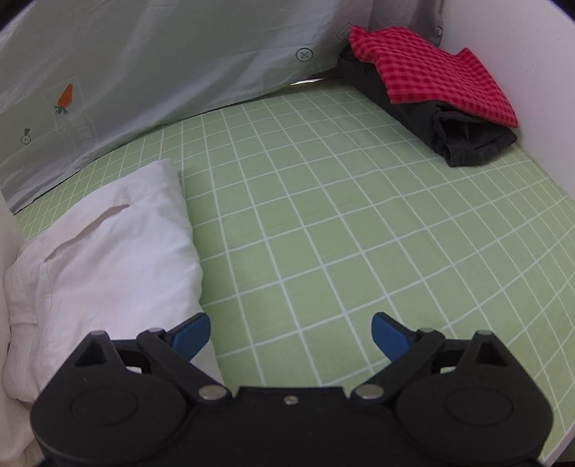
Please report the distance between the lens and point <219, 361>. In cm, please. Number only.
20.4
Which one is closer up, point <190, 348> or point <339, 191>?
point <190, 348>
What's the camera's distance to point <371, 183> (cm)? Number only.
29.6
From where the camera sits, does point <409, 257> lie nearer than point <410, 437>? Return a boolean.
false
What's the z-distance of point <368, 223> from the camera (cm)? Number only.
26.4
Estimate the distance that separates point <368, 223> and point <409, 257>. In cm, please. Number only.
5.4
Roughly how far is point <410, 437> from point <219, 361> in the actual scene (cm)? Number only.
19.3
